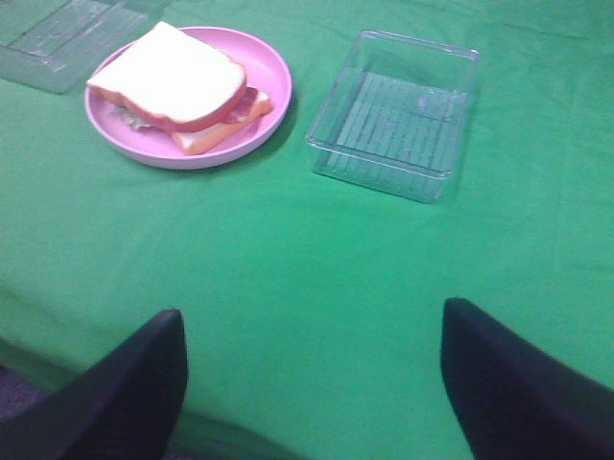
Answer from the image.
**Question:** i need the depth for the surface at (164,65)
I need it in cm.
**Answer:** 48.8 cm

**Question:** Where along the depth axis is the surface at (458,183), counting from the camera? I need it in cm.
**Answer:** 46.2 cm

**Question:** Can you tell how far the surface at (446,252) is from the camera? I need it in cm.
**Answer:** 41.4 cm

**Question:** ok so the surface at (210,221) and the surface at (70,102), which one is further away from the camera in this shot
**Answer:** the surface at (70,102)

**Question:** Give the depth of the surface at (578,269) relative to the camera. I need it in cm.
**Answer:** 40.9 cm

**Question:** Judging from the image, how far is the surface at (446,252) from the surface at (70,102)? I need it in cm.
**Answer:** 41.5 cm

